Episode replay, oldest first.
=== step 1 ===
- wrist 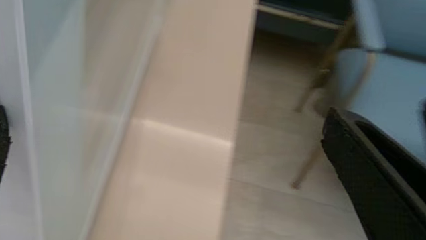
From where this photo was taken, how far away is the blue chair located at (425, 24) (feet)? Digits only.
5.1
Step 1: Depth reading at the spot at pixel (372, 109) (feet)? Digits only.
4.4
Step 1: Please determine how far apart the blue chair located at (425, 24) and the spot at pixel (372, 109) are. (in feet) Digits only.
1.3
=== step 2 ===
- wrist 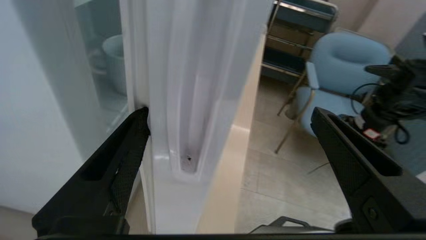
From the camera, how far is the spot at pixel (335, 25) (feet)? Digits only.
5.8
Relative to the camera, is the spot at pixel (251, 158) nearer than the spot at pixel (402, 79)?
No.
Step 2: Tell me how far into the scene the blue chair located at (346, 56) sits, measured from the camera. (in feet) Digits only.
4.6
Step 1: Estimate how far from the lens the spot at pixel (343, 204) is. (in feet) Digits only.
5.5
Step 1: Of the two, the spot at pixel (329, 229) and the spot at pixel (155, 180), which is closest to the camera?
spot at pixel (155, 180)
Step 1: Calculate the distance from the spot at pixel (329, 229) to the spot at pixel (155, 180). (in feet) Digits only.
4.3
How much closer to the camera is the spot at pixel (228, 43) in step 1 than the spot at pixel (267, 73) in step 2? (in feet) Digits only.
4.9
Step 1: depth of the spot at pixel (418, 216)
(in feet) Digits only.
0.3
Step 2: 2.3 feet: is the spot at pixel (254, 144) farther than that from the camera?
Yes.
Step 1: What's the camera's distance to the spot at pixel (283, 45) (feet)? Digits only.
7.6
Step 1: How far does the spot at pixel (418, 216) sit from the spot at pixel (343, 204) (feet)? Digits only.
5.4
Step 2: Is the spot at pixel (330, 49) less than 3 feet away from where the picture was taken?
No.
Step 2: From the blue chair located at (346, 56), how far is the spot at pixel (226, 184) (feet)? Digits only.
4.8
